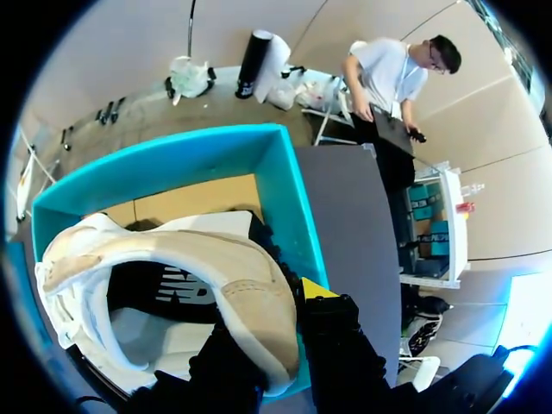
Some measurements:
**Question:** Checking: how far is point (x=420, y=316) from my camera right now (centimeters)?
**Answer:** 91.0 cm

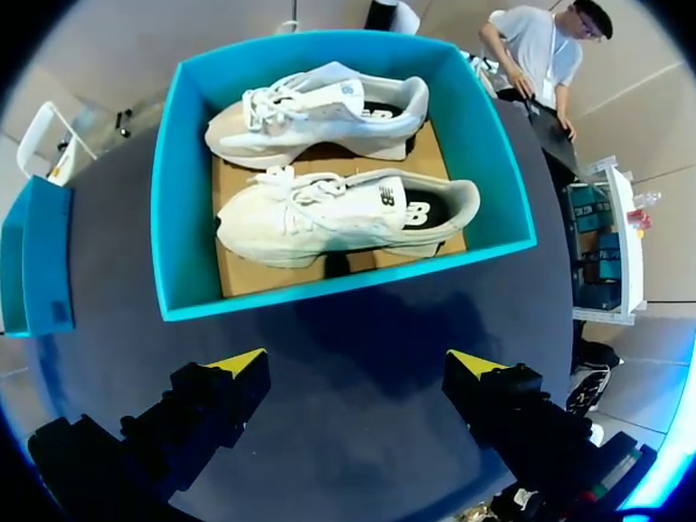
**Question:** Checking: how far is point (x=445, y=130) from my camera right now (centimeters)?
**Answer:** 32.2 cm

